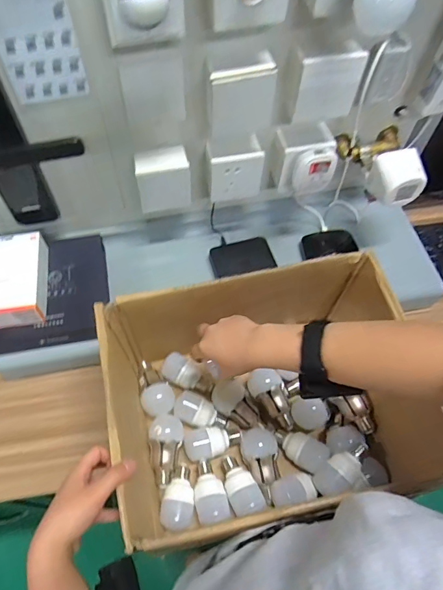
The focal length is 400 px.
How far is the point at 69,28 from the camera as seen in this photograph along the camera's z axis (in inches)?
20.56

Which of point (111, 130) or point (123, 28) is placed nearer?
point (123, 28)

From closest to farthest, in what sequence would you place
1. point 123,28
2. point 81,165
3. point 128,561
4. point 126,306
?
point 128,561, point 123,28, point 126,306, point 81,165

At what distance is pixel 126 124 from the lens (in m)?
0.641

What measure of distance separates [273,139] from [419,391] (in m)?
0.519

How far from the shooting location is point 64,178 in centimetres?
72.9

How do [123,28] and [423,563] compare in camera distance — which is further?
[123,28]

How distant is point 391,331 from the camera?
1.298 ft

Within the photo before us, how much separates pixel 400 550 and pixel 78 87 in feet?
2.098

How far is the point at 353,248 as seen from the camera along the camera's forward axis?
0.837 metres

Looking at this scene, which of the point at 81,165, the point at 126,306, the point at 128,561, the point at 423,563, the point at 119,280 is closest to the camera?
the point at 423,563

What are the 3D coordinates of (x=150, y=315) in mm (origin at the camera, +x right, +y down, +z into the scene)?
(-108, 31, 597)

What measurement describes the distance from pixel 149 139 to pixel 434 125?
0.513 meters

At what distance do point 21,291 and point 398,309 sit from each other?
22.25 inches

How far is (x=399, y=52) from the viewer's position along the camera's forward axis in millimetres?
627

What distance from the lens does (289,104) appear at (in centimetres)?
65.0

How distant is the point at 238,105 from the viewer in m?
0.778

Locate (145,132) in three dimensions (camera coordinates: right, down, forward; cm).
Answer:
(-12.3, -25.6, 65.5)

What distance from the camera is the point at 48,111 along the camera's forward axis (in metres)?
0.607

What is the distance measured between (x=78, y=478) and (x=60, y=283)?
39.2cm

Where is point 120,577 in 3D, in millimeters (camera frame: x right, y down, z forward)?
(-100, 281, 372)

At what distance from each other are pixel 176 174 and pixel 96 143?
0.464 ft

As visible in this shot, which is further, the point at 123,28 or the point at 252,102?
the point at 252,102
